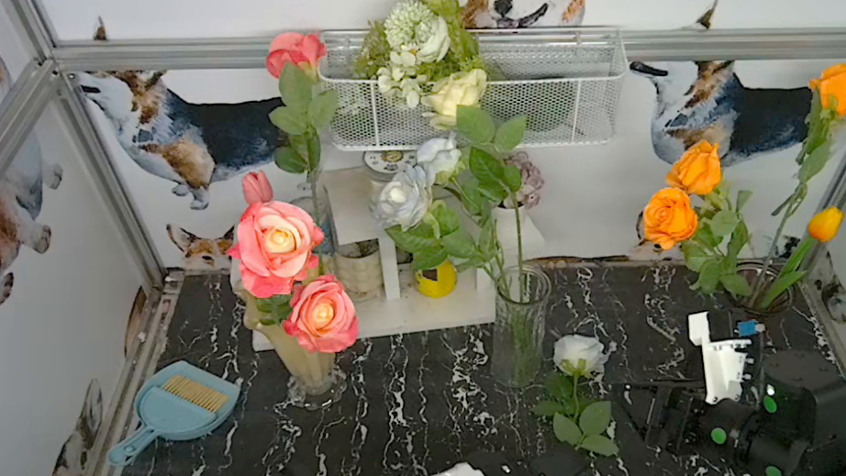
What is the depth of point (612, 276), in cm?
123.4
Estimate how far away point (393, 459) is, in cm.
99.4
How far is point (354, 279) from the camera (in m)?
1.157
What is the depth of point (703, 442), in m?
0.670
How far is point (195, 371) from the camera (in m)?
1.090
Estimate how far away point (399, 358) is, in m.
1.120
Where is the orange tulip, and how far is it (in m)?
(826, 223), 0.857 m
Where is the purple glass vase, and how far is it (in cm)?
(756, 289), 95.0 cm
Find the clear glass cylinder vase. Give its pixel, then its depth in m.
(520, 298), 0.999 m
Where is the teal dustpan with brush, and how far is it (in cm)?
(180, 401), 104.6 cm
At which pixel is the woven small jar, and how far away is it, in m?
(359, 264), 1.136 m
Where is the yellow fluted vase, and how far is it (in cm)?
(315, 383), 104.0 cm
